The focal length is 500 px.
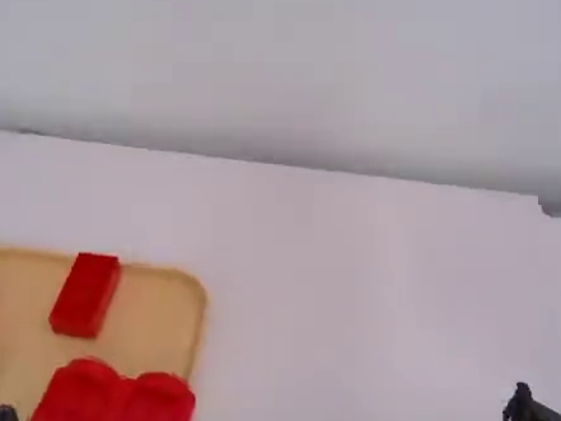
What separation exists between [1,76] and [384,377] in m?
0.470

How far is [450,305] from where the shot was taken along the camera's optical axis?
412 mm

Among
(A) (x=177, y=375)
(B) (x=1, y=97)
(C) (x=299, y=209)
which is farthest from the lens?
(B) (x=1, y=97)

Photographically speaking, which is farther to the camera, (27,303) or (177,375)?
(27,303)

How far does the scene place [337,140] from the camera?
53.1cm

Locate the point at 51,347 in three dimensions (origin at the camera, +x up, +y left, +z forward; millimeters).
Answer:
(-98, 164, 342)

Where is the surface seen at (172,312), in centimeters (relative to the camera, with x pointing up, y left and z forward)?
(-7.9, 8.3, 37.6)

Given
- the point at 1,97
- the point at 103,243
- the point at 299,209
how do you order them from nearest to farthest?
the point at 103,243 → the point at 299,209 → the point at 1,97

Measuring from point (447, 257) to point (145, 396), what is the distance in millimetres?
290

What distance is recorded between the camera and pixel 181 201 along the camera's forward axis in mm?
472

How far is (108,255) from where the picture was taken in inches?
15.09

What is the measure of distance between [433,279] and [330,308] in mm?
100

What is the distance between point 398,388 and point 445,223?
0.192 m

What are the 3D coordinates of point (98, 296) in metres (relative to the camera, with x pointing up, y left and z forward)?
(-0.064, 0.134, 0.356)

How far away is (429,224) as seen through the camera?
48.2cm

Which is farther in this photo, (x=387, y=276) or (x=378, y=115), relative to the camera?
(x=378, y=115)

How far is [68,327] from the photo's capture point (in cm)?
34.1

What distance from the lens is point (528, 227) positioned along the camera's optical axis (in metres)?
0.493

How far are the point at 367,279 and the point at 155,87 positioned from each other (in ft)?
0.924

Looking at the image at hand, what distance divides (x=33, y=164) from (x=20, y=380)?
0.244 metres

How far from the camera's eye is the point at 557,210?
1.698 ft

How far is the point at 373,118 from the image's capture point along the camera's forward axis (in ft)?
1.673

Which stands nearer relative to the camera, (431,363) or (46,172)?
(431,363)
